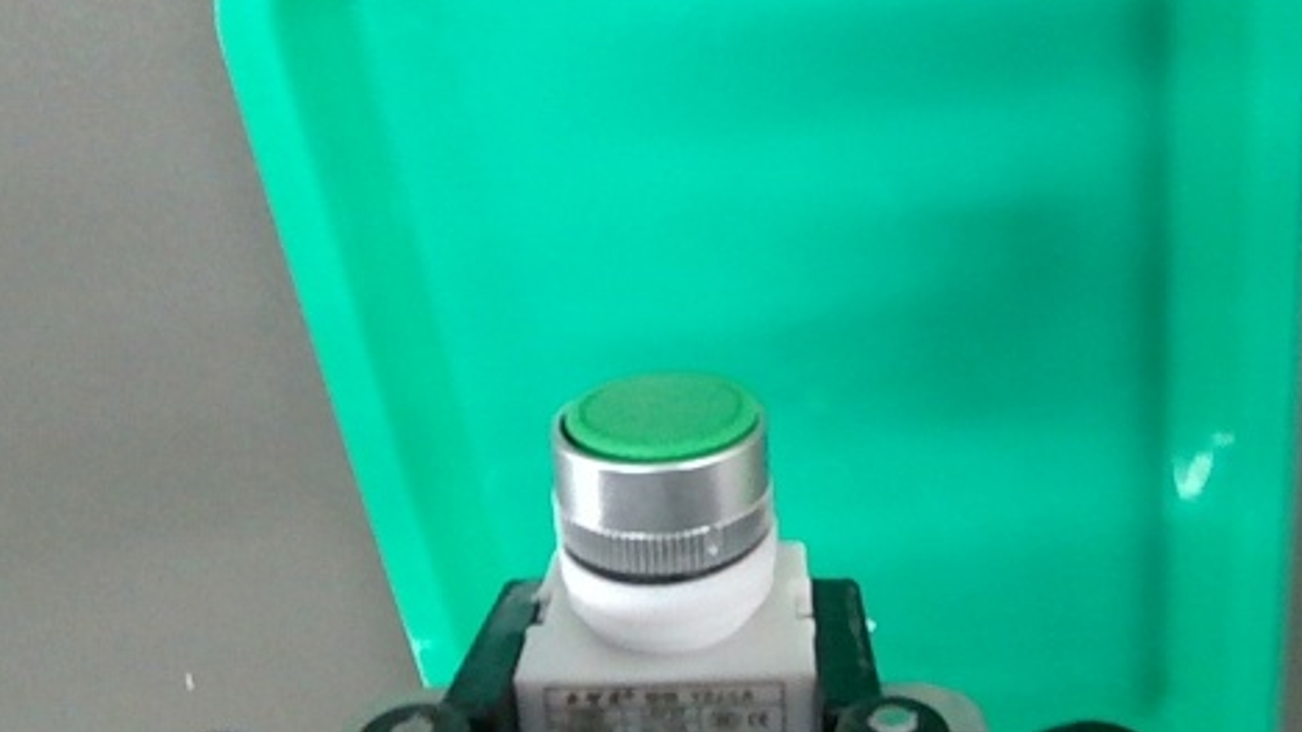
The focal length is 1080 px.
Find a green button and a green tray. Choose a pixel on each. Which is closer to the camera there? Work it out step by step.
Green button: pixel (666, 416), depth ≈ 14.5 cm
Green tray: pixel (888, 104), depth ≈ 29.2 cm
Comparison: 14.5 < 29.2
Closer to the camera: green button
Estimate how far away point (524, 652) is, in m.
0.138
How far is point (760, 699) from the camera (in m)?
0.132
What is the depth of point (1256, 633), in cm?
32.4
